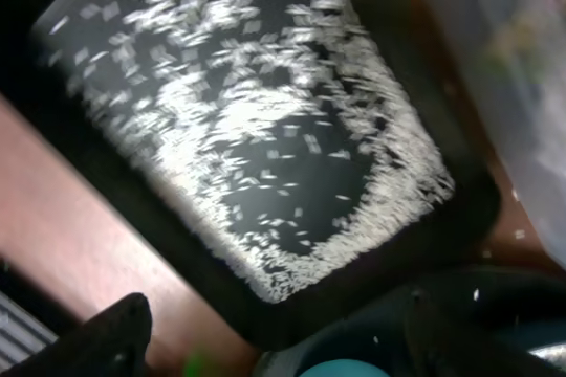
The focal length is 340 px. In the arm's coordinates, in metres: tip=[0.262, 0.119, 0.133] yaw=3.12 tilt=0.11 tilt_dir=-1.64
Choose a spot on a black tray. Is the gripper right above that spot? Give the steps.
Black tray: at (429, 247)
Where the gripper would land: (277, 168)
Offset right in the image ≈ 0.101 m
Offset up in the image ≈ -0.048 m
Image right, in the arm's axes = (cos(yaw), sin(yaw)) = (cos(3.12), sin(3.12)) = (-1.000, 0.022)
Image up, in the arm's axes = (-sin(yaw), cos(yaw)) = (-0.022, -1.000)
Move = offset right × image right + offset up × image up = 0.101 × (-1.000, 0.022) + (-0.048) × (-0.022, -1.000) = (-0.100, 0.050) m
Goal = tip + move = (0.262, 0.119) + (-0.100, 0.050) = (0.162, 0.169) m
Distance to move = √((-0.100)² + 0.050²) = 0.112 m
Lined up (within 0.02 m)? 0.112 ≥ 0.02, so no
